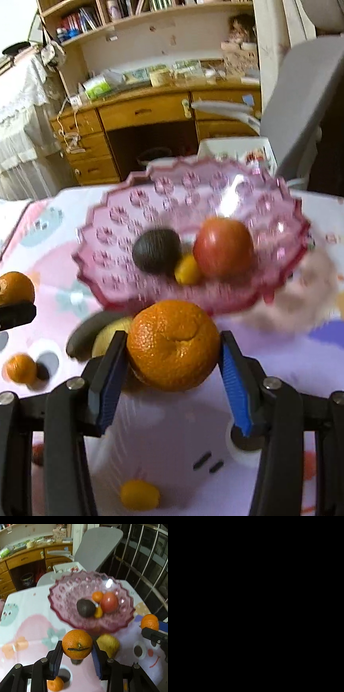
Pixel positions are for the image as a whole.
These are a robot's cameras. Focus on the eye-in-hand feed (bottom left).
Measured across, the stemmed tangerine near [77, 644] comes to 1.5in.
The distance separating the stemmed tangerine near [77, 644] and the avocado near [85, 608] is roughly 6.2in.
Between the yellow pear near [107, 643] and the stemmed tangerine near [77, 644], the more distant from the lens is the yellow pear.
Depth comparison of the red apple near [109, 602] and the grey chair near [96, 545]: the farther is the grey chair.
